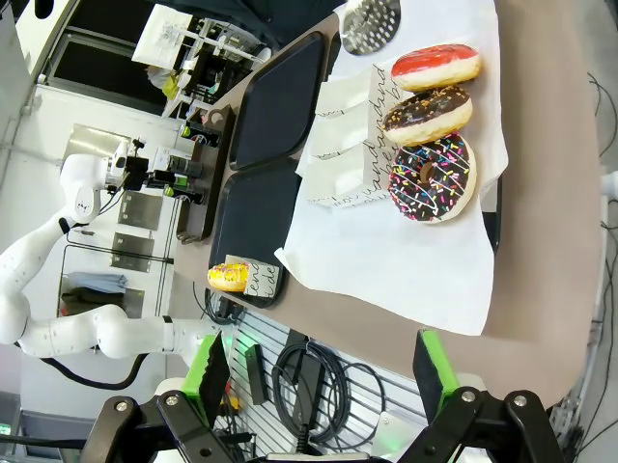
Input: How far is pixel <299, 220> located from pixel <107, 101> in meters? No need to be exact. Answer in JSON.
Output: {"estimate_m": 3.6}
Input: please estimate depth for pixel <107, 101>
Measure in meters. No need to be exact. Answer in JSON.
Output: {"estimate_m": 3.1}
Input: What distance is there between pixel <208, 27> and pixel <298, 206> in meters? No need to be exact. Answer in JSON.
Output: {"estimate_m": 2.5}
